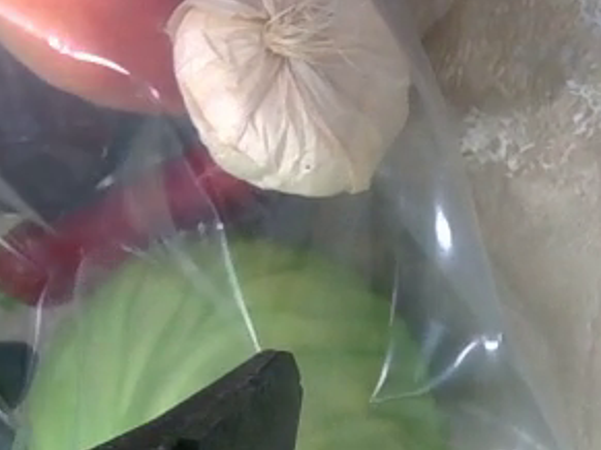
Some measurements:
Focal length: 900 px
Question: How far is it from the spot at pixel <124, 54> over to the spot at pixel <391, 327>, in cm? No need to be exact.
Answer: 8 centimetres

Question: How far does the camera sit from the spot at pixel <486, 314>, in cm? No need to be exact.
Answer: 22 centimetres

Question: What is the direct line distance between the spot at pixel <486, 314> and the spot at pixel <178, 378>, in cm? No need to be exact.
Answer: 8 centimetres

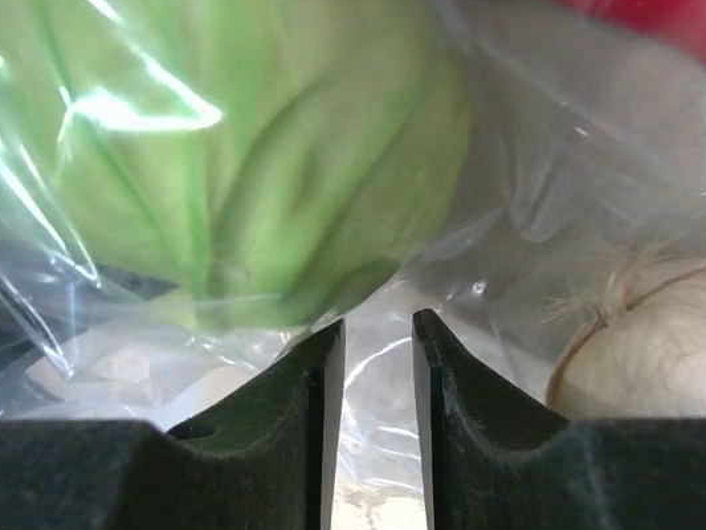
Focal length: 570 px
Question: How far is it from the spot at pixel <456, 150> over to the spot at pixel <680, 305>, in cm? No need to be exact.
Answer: 6 centimetres

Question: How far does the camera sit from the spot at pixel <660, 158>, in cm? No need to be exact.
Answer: 11 centimetres

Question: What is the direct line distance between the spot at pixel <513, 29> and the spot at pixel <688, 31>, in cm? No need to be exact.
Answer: 3 centimetres

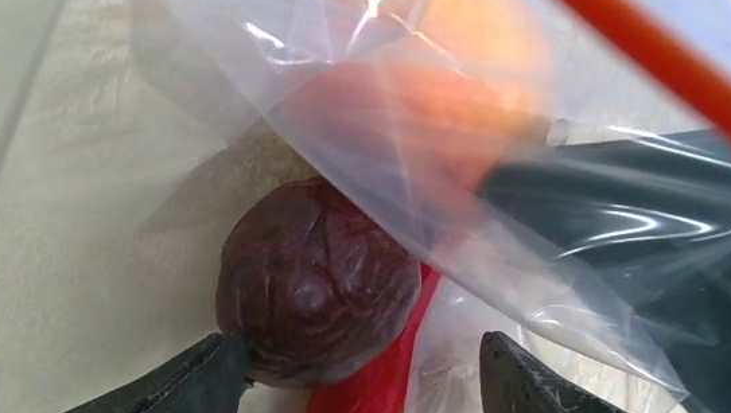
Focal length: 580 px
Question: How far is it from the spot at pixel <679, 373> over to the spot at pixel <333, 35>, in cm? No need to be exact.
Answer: 15 centimetres

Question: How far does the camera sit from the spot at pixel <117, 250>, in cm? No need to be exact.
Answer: 17 centimetres

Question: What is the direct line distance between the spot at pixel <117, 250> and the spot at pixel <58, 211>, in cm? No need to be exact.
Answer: 2 centimetres

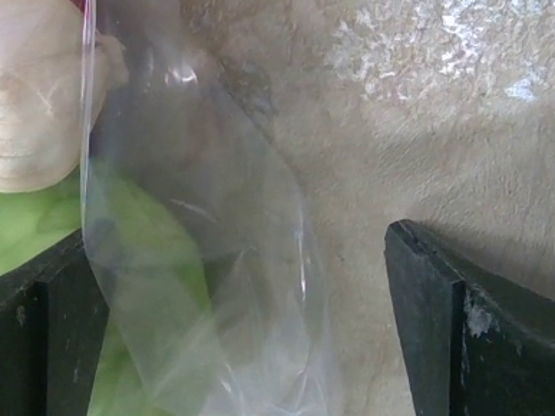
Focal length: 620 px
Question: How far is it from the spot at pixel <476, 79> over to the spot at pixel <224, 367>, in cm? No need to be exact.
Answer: 10 centimetres

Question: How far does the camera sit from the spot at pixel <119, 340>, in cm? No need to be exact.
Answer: 15 centimetres

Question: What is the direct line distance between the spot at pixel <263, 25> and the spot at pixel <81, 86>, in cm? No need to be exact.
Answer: 5 centimetres

